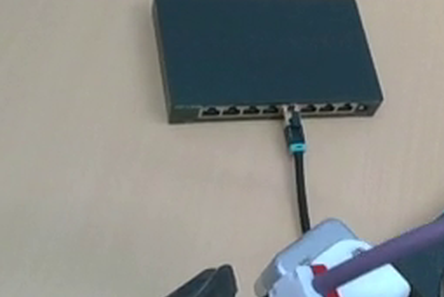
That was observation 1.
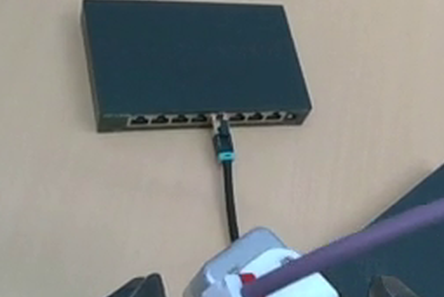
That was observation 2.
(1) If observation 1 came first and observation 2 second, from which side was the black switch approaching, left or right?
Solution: Right.
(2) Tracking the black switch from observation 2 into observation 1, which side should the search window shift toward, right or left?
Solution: Right.
